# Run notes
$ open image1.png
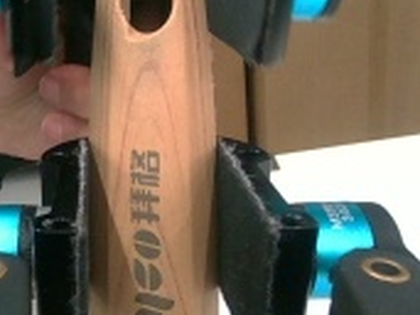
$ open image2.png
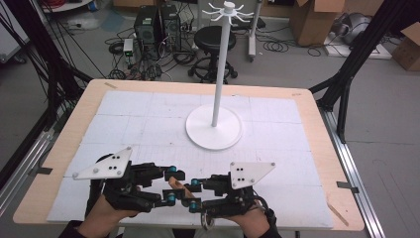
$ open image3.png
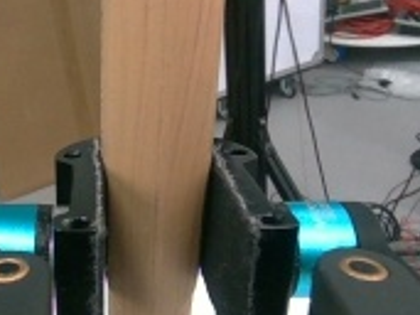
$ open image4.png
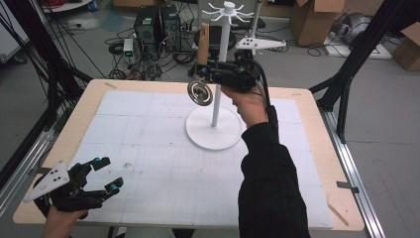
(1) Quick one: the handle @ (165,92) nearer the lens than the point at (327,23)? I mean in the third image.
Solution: yes
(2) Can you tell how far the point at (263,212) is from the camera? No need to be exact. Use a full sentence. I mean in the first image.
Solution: The depth of the point at (263,212) is 8 centimeters.
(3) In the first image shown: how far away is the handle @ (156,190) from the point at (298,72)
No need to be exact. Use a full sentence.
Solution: The point at (298,72) and the handle @ (156,190) sit about 190 centimeters from each other.
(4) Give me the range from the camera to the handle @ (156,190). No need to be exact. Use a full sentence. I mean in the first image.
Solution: The camera is separated from the handle @ (156,190) by 9 centimeters.
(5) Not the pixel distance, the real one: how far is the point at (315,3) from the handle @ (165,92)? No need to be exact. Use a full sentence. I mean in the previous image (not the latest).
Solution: A straight line from the point at (315,3) to the handle @ (165,92) would be 269 centimeters long.
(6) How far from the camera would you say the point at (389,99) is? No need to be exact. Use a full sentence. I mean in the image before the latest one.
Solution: The distance between the lens and the point at (389,99) is 252 centimeters.
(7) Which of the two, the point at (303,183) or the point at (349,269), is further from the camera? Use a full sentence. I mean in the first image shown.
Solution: Comparing the point at (349,269) and the point at (303,183), the more distant object is the point at (303,183).
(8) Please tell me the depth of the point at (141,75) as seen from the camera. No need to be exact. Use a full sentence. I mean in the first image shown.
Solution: Along the camera's viewing axis, the point at (141,75) is 9 centimeters out.
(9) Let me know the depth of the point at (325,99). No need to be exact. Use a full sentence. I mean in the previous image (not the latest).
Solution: The distance between the lens and the point at (325,99) is 258 centimeters.
